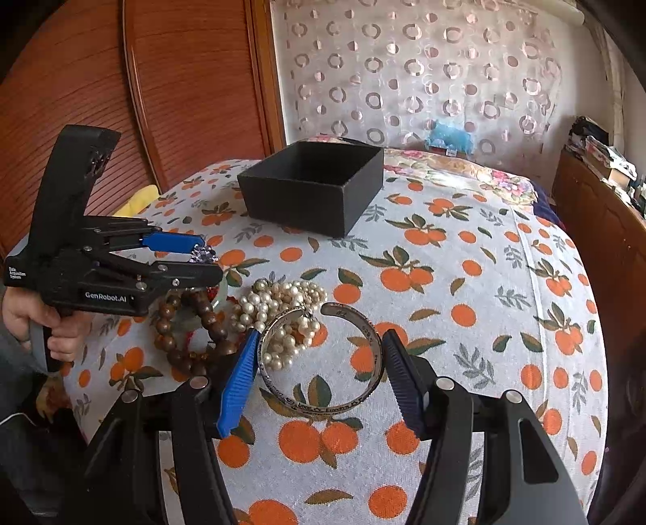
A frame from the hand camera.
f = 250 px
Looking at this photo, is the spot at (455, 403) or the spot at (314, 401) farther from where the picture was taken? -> The spot at (314, 401)
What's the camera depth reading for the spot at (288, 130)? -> 85.0 inches
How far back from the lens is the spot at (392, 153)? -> 47.9 inches
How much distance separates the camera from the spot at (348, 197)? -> 8.5 inches
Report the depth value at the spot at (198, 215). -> 12.3 inches
